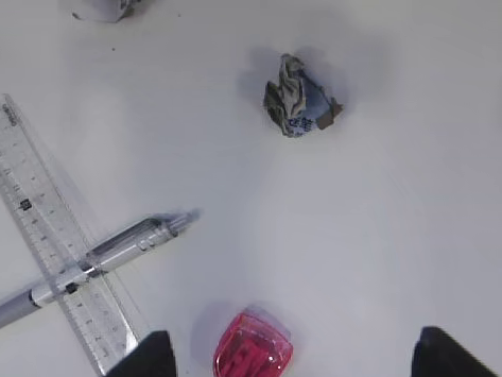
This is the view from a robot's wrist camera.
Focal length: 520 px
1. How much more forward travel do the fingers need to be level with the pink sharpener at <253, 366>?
126 mm
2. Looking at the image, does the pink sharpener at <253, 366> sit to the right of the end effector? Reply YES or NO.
NO
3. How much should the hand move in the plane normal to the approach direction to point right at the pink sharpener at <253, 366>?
left by 18 mm, down by 107 mm
